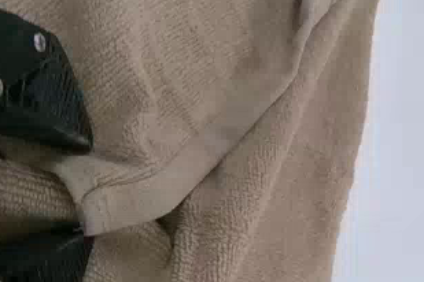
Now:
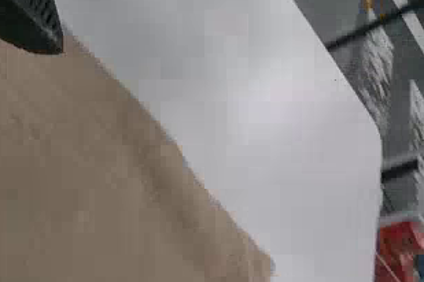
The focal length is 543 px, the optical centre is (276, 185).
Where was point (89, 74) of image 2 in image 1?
out of view
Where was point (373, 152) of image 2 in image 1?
out of view
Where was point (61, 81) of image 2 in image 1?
out of view
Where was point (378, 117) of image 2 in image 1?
out of view
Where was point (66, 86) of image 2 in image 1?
out of view
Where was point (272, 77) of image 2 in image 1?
out of view
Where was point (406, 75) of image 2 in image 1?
out of view
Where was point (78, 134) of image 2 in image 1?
out of view
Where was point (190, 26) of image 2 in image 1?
out of view
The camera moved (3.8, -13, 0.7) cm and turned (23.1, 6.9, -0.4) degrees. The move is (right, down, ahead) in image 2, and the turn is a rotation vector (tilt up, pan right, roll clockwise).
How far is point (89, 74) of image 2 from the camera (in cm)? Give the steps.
Same point in image 1: out of view, so can't triangulate
Depth ~ 38.6 cm
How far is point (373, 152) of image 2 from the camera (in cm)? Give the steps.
Same point in image 1: out of view, so can't triangulate
Depth ~ 79.4 cm
